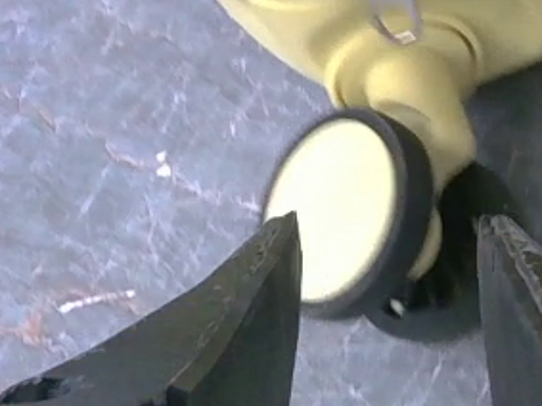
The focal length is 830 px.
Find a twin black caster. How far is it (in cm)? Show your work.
Position in the image: (391, 263)
Endpoints: (352, 316), (413, 134)
Size in pixels = √((413 − 352)² + (316 − 134)²) = 192 px
True size ≈ 4.5 cm
Depth = focal length × true size / size in pixels = 830 × 4.5 / 192 = 19.5 cm
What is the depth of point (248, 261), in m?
0.116
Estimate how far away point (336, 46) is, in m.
0.226
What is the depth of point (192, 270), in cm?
28.4
